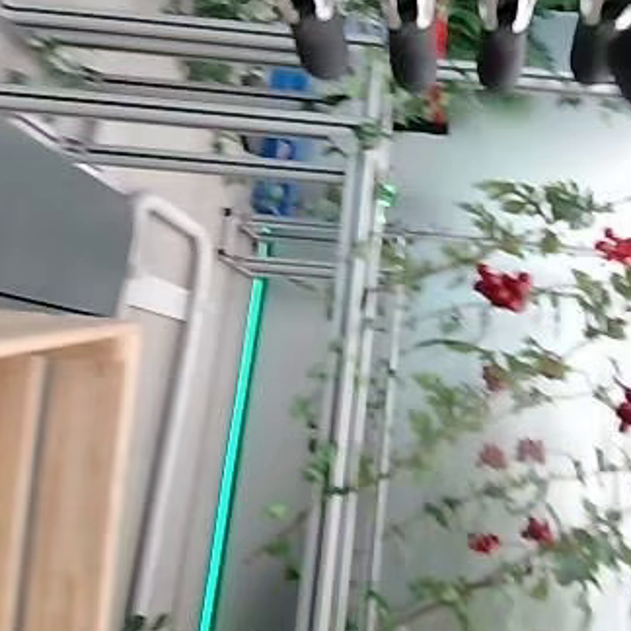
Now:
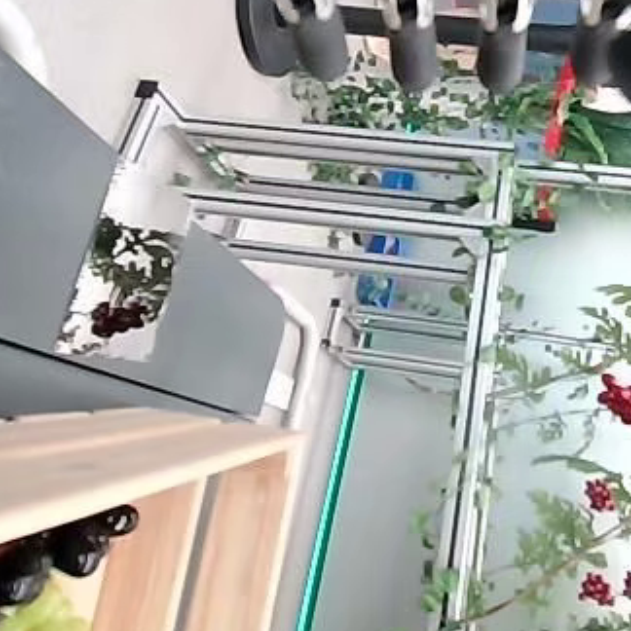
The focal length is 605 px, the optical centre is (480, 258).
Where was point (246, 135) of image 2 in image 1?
[92, 26]
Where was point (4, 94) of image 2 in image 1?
out of view
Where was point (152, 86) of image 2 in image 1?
out of view
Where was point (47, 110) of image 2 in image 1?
out of view
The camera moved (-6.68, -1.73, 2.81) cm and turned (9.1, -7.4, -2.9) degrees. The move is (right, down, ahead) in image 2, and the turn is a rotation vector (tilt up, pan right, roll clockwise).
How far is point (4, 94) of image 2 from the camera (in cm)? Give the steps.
Match in image 1: out of view, so can't triangulate
Depth by eye ≈ 31.6 cm
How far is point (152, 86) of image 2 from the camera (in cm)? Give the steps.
Match in image 1: out of view, so can't triangulate
Depth by eye ≈ 95.6 cm
